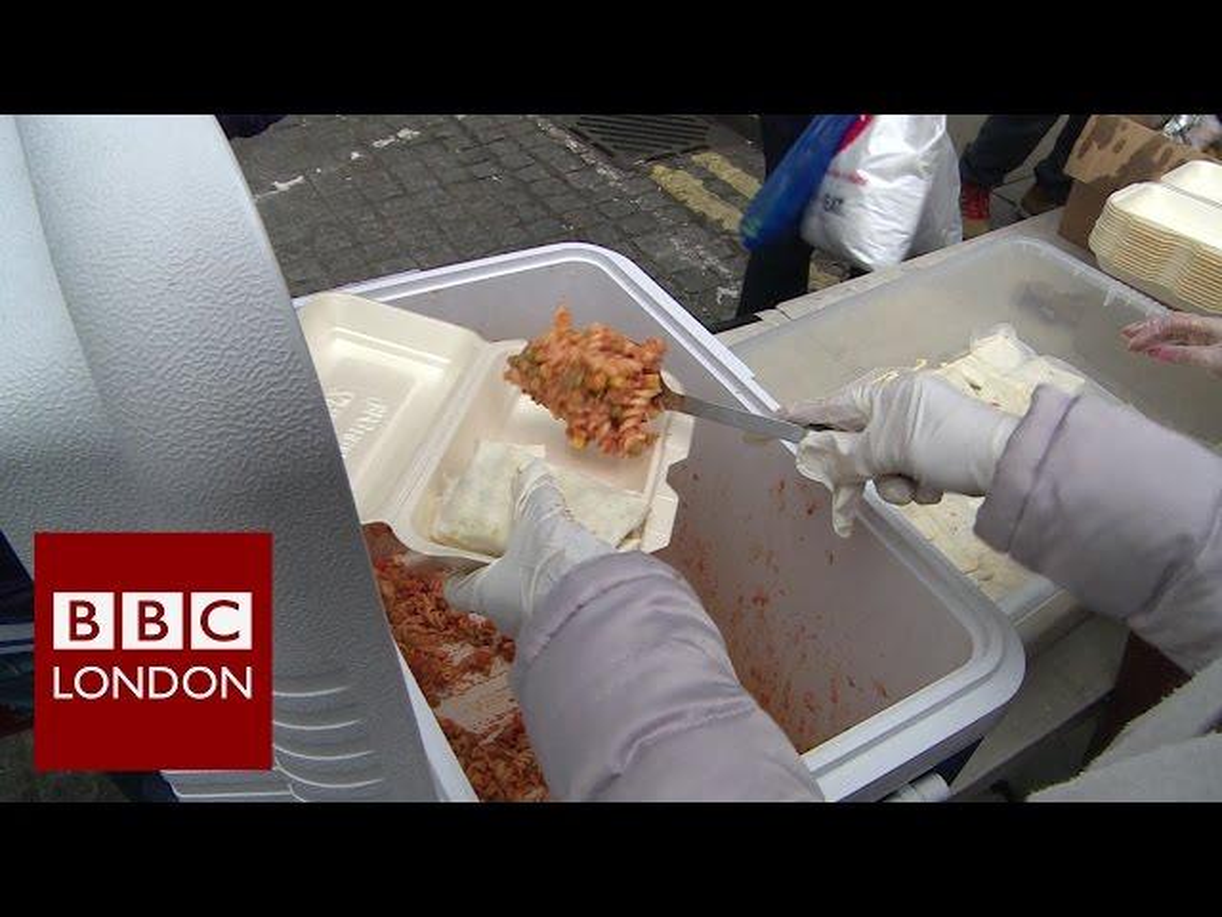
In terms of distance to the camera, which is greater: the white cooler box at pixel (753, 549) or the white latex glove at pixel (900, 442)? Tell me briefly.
Looks like the white cooler box.
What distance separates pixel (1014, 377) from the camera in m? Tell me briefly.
About 1.049 m from the camera.
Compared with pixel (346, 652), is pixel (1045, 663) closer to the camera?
no
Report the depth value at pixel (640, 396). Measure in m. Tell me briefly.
Maybe 0.840 m.
